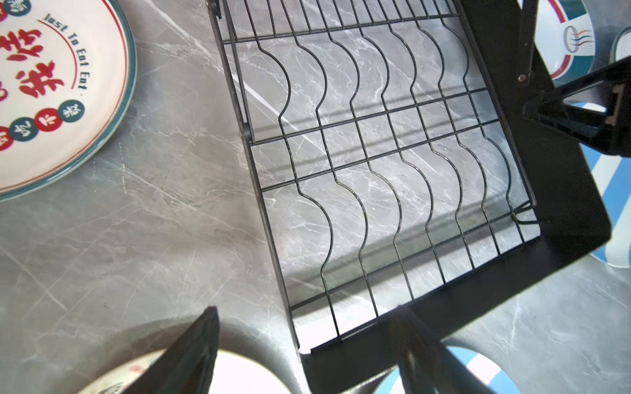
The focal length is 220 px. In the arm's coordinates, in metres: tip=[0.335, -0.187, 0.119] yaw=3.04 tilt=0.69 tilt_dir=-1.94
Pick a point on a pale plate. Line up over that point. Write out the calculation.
Pale plate: pixel (66, 41)
Going straight down, the gripper lands at: (280, 280)
Gap right in the image ≈ -0.183 m
Gap up in the image ≈ 0.187 m
Image right, in the arm's axes = (cos(yaw), sin(yaw)) = (cos(3.04), sin(3.04)) = (-0.995, 0.101)
Image up, in the arm's axes = (-sin(yaw), cos(yaw)) = (-0.101, -0.995)
Move = gap right * image right + gap up * image up = -0.183 * (-0.995, 0.101) + 0.187 * (-0.101, -0.995) = (0.163, -0.205) m
New position = tip + move = (0.335, -0.187) + (0.163, -0.205) = (0.498, -0.392) m
Length of the move = sqrt(0.163^2 + (-0.205)^2) = 0.262 m
Lined up already (within 0.02 m)? 0.262 >= 0.02, so no
